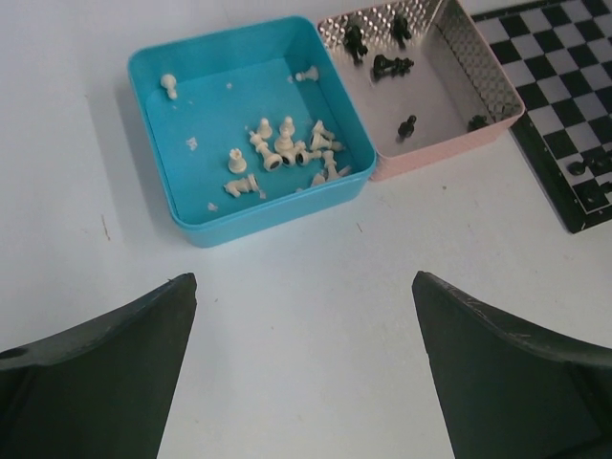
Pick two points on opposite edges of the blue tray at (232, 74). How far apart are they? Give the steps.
Real size ≈ 19.4 cm
Opposite edges: (226, 31), (284, 221)
Apparent size = sqrt((284 - 226)^2 + (221 - 31)^2) = 199 px
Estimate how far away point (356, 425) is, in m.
0.317
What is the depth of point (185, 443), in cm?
29.9
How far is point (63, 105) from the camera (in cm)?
37.6
